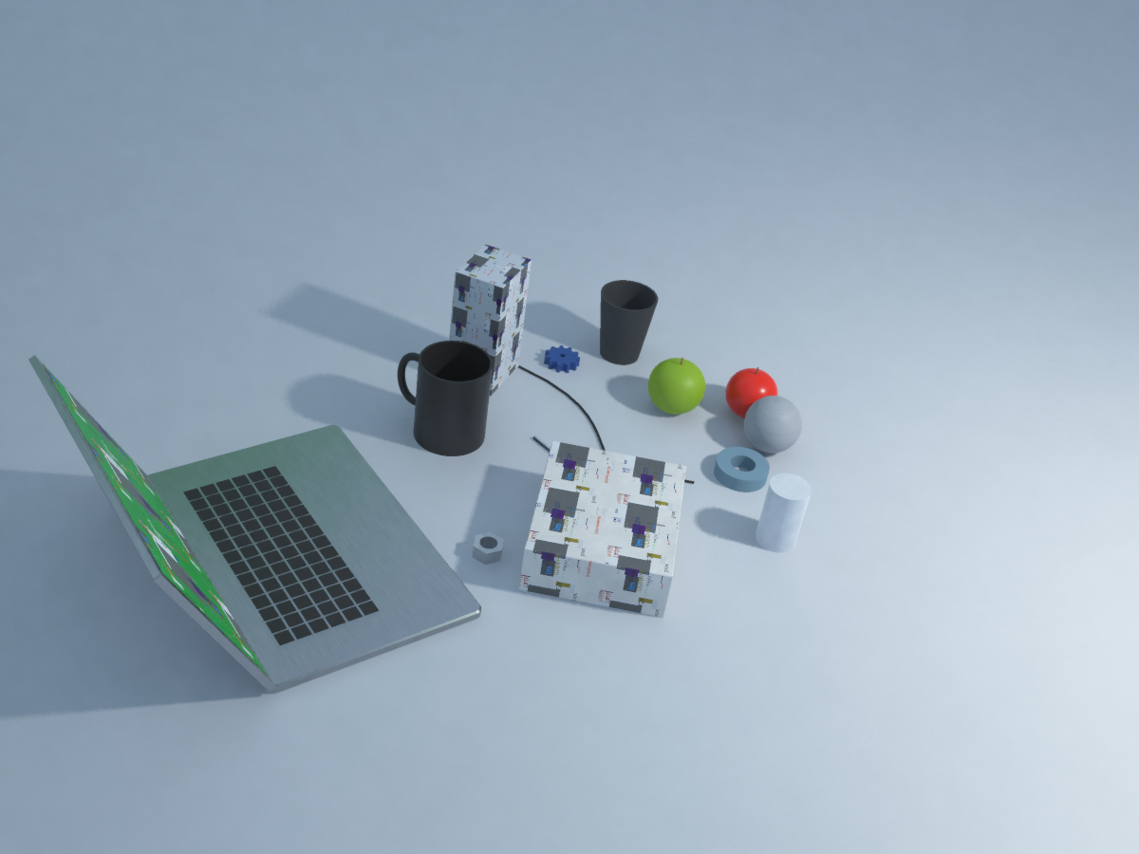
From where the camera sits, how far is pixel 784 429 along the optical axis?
67.36 inches

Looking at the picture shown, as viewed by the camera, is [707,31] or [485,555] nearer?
[485,555]

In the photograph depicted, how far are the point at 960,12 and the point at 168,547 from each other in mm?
2576

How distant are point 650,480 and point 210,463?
512mm

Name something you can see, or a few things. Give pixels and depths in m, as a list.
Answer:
- gear (562, 359): 1.848 m
- mug (449, 403): 1.623 m

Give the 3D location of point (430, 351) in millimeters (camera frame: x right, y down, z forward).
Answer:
(-169, -92, 1663)

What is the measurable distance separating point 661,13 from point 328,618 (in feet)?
6.466

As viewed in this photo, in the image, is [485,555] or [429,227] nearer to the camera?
[485,555]

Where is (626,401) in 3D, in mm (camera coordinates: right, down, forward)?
(76, -33, 1809)

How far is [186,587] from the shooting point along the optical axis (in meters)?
1.242

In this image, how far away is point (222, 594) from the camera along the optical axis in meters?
1.423

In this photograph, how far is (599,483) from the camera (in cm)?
156.7

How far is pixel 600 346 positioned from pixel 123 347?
0.630m

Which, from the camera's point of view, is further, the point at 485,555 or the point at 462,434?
the point at 462,434

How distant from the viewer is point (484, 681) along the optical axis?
138.8 cm

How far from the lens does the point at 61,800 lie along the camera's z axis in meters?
1.216

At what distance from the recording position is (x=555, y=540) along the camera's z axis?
4.855ft

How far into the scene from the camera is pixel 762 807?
4.283ft
